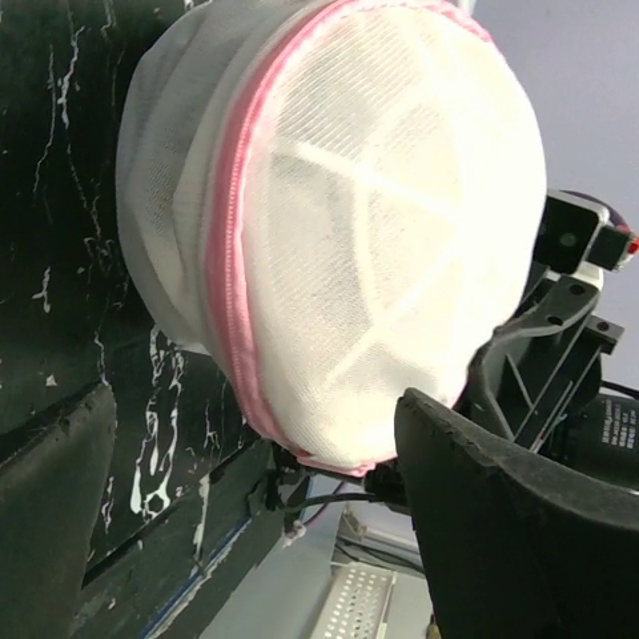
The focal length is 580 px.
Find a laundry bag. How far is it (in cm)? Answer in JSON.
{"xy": [332, 165], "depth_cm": 15.7}
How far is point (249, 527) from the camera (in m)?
0.461
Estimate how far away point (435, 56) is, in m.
0.173
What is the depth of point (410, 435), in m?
0.131
